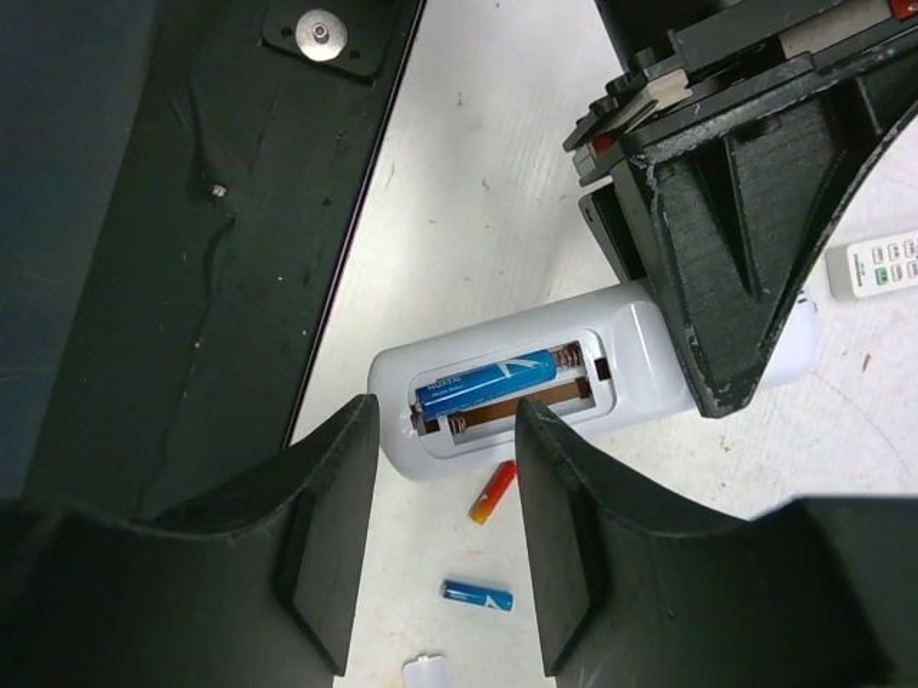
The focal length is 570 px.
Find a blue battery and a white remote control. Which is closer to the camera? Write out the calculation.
Blue battery: pixel (451, 394), depth ~ 17.1 cm
White remote control: pixel (875, 265), depth ~ 35.0 cm
Depths: 17.1 < 35.0
Closer: blue battery
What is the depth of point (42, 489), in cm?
32.3
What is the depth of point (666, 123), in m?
0.136
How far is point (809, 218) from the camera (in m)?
0.154
